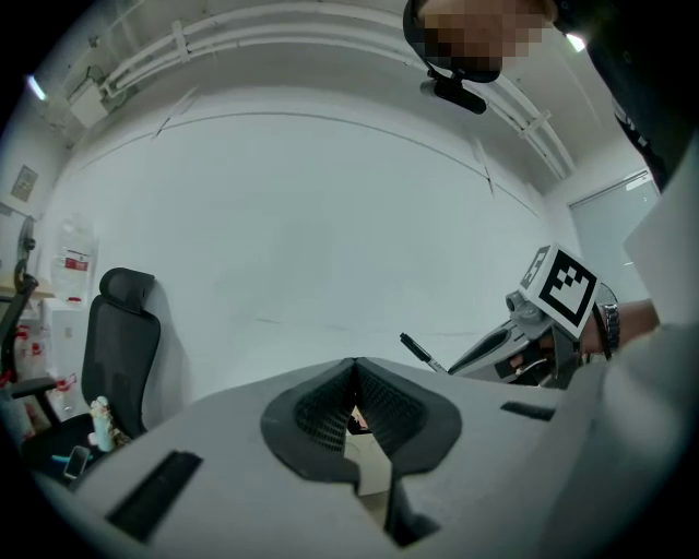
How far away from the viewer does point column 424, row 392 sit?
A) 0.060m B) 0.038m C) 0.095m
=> A
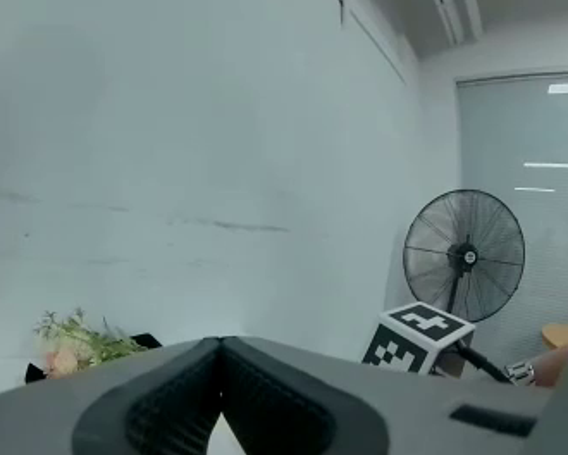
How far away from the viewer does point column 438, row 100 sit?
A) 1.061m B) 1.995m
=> B
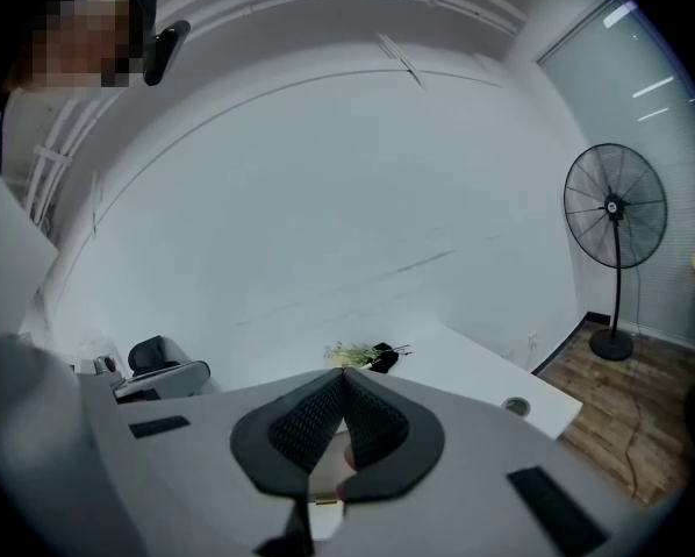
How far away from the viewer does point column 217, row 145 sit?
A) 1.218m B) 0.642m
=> B
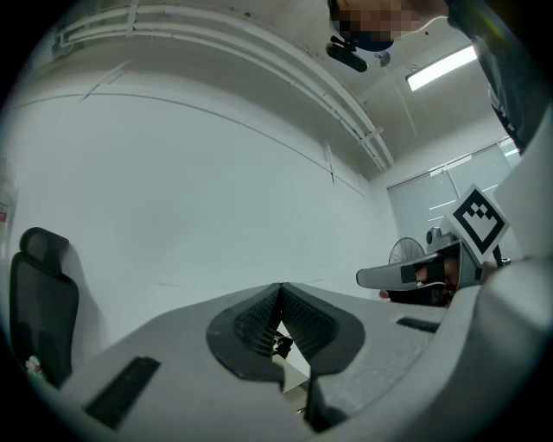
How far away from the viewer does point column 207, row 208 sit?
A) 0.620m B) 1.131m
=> A
